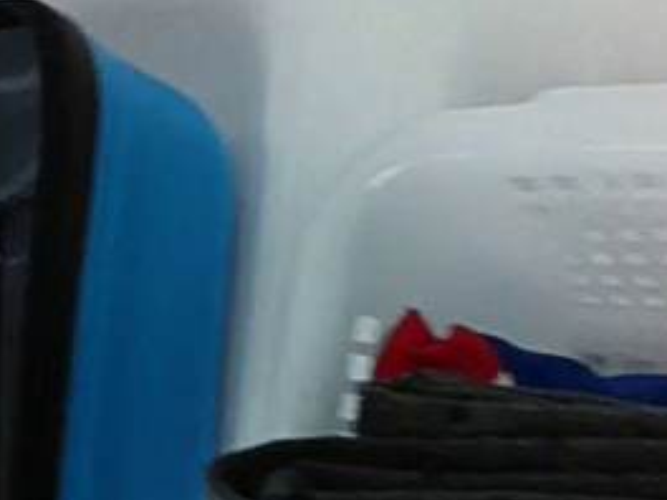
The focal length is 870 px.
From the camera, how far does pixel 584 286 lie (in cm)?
24.5

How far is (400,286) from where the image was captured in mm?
232

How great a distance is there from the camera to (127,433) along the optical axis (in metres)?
0.29

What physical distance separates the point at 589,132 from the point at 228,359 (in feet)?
0.69

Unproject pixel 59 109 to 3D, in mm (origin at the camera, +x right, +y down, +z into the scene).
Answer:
(-87, -46, 267)

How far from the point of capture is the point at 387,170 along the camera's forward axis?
0.719 ft

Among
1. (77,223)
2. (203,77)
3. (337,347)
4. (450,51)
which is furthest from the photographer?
(203,77)

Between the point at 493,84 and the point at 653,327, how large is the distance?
4.77 inches

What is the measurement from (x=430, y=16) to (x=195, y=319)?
0.15 meters

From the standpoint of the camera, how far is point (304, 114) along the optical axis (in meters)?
0.37

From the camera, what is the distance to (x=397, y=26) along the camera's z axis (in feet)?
1.17

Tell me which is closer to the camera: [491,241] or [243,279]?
[491,241]

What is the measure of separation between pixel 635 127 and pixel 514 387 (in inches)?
2.65

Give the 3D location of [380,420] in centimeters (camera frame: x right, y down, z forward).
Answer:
(1.1, 4.0, 20.2)

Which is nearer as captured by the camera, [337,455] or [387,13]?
[337,455]

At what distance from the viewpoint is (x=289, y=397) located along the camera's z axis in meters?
0.22

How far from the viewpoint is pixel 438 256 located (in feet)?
0.76

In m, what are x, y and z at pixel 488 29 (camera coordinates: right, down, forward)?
(0.061, -0.088, 0.333)

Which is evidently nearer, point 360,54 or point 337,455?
point 337,455

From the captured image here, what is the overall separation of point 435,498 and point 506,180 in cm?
8.2

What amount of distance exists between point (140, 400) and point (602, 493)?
17.6 centimetres

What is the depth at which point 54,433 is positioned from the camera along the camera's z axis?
0.840 ft

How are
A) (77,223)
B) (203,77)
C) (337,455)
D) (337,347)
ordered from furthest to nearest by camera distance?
(203,77), (77,223), (337,347), (337,455)
